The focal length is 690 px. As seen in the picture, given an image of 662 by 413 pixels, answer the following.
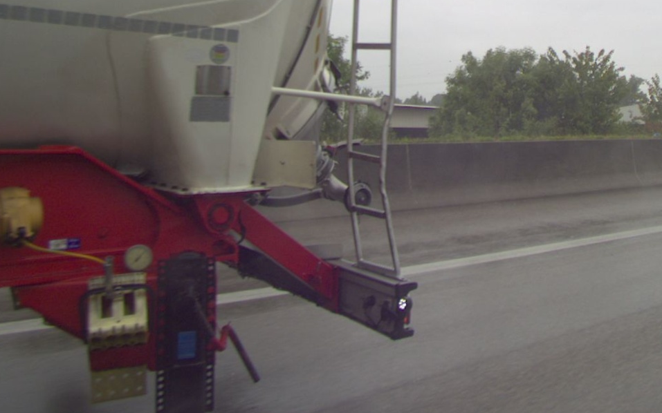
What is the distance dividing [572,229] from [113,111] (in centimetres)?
743

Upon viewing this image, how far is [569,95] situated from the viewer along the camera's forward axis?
25.4 metres

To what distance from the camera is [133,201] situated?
2.94m

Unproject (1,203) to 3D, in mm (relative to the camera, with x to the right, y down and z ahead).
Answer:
(-1152, -22, 2637)

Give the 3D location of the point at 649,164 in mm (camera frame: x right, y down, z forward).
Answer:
(7728, -929, 15799)

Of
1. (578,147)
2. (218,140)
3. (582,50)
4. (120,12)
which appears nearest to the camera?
(120,12)

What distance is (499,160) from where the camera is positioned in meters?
13.1

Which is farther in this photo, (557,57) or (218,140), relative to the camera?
(557,57)

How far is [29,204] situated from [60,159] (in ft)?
0.63

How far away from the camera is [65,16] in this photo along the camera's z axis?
7.92 ft

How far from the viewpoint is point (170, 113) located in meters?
2.86

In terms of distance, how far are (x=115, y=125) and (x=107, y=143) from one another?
75 mm

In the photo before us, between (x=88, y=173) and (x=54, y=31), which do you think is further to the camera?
(x=88, y=173)

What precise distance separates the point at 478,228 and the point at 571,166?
19.1ft

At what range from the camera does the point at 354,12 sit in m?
3.07

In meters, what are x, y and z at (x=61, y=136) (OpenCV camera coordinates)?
(-0.96, -0.26, 2.64)

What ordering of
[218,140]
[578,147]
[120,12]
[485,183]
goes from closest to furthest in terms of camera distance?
[120,12]
[218,140]
[485,183]
[578,147]

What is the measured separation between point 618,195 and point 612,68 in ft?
43.6

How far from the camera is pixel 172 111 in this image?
285 cm

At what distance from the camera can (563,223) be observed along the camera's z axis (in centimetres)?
958

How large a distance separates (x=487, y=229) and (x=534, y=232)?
0.64 m

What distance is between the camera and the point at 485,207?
11.7 metres
